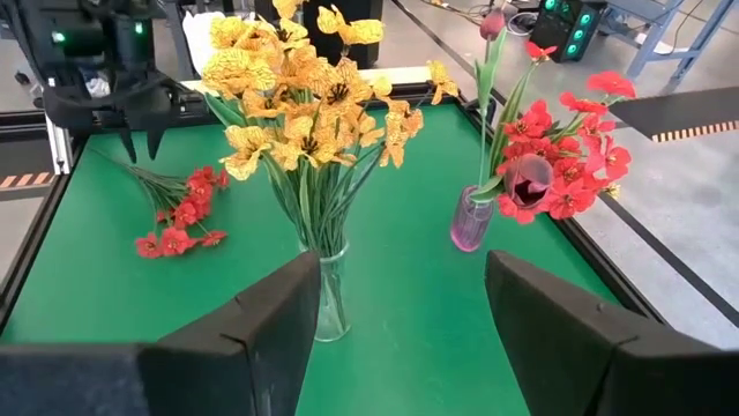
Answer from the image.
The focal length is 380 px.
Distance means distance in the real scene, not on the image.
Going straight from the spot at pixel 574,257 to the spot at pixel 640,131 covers 244.0 cm.
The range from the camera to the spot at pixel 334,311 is 39.3 cm.
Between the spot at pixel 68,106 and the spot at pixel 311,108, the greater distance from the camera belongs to the spot at pixel 68,106.
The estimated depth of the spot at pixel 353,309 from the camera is 45.0 cm.
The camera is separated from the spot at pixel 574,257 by 52.6 cm.
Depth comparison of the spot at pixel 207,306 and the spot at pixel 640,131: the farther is the spot at pixel 640,131.
